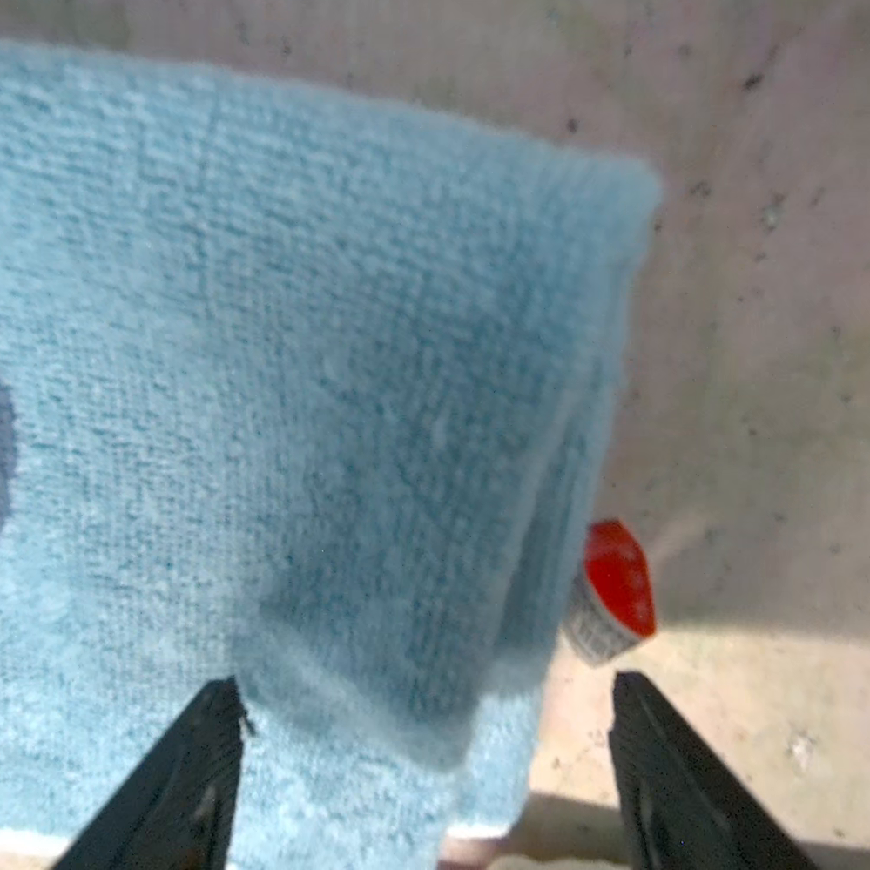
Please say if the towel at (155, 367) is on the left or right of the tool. Left, I think.
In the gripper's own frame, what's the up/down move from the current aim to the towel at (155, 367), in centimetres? Go 5.0 cm up.
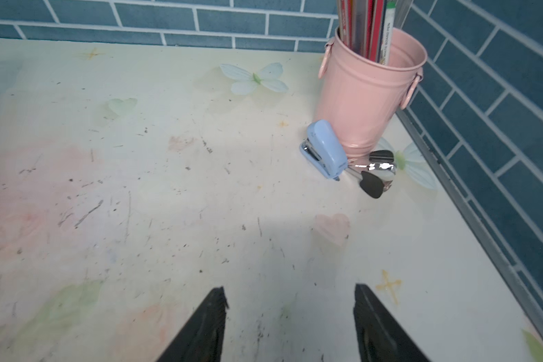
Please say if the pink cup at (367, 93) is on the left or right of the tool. Right, I think.
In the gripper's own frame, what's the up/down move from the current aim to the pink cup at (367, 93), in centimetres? Go 4.3 cm up.
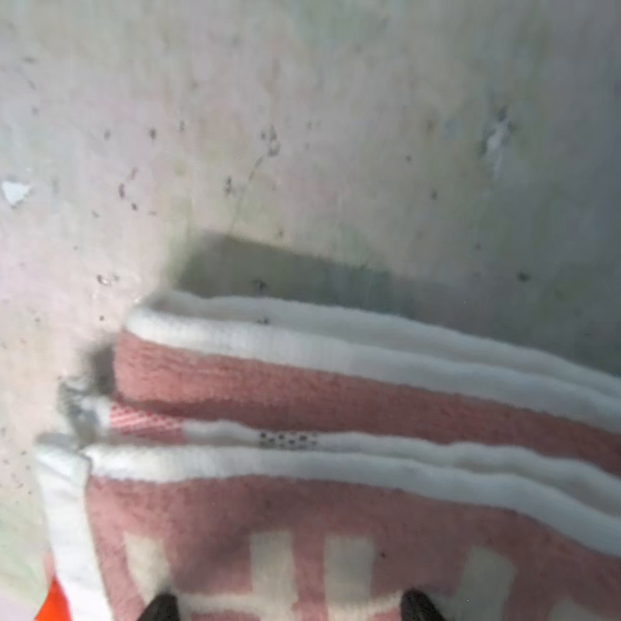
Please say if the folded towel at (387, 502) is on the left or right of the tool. Right, I think.
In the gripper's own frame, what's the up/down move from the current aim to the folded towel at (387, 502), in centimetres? Go 3.4 cm up.
